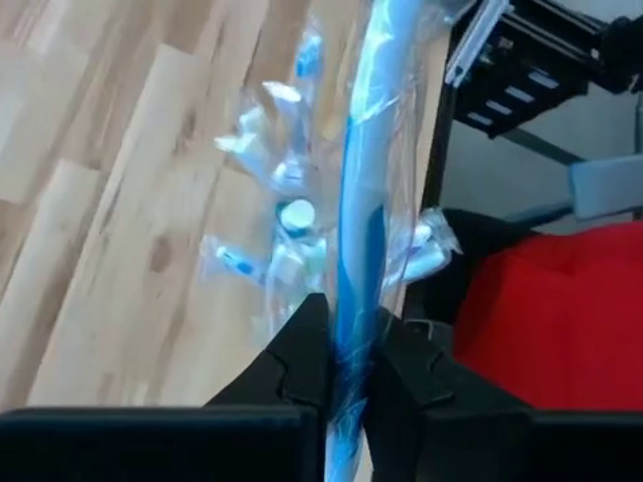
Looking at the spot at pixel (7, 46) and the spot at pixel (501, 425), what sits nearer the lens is the spot at pixel (501, 425).
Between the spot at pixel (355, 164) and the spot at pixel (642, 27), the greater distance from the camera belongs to the spot at pixel (642, 27).
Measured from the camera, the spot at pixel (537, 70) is 62 centimetres away.
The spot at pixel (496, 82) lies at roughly 66 centimetres from the camera.
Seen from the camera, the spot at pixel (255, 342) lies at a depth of 40 centimetres.
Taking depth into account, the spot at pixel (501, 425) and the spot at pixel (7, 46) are 48 centimetres apart.
